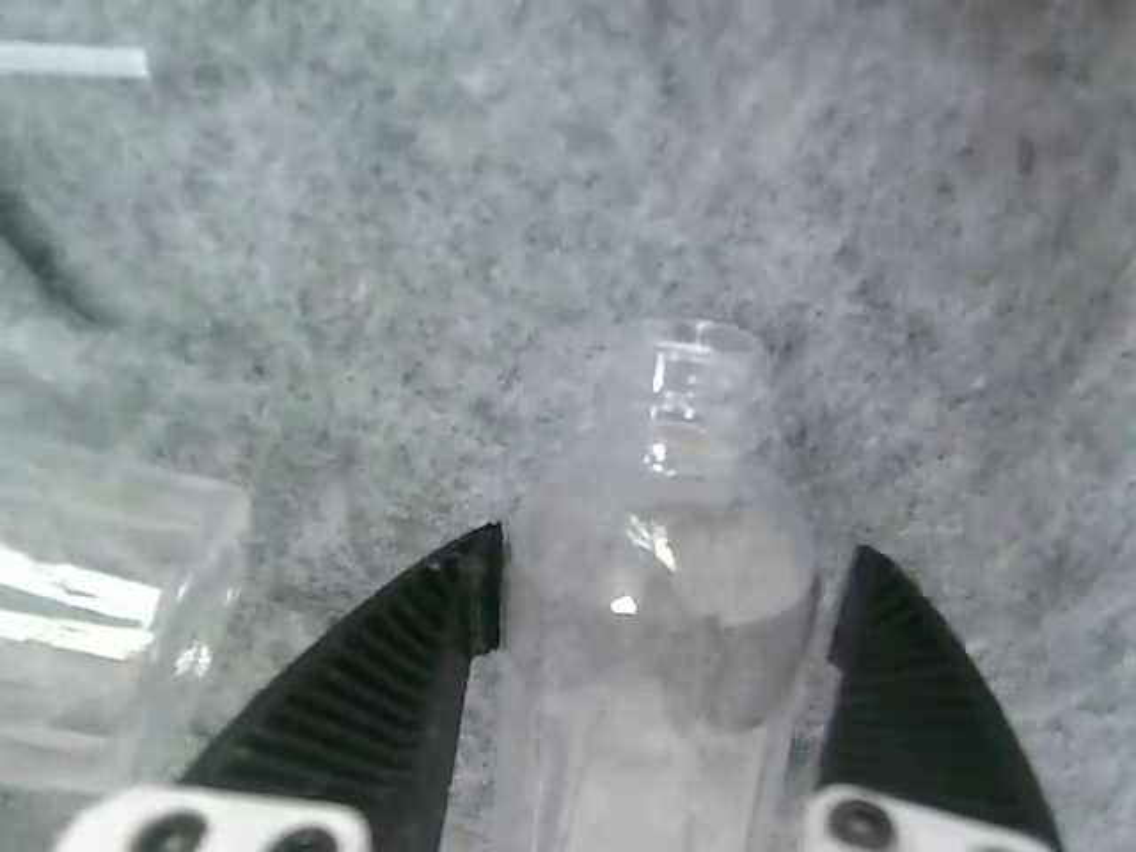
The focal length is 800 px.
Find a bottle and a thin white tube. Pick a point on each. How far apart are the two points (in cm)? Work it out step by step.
Bottle: at (661, 595), depth ≈ 11.5 cm
Thin white tube: at (22, 57), depth ≈ 9.5 cm
Difference across the image ≈ 10.4 cm
Depth difference = 11.5 − 9.5 = 2.0 cm
Total distance = √(difference across the image² + depth difference²) = √(10.4² + 2.0²) = 10.6 cm
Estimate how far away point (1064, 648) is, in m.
0.148
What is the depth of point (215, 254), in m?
0.106
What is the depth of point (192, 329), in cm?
10.9
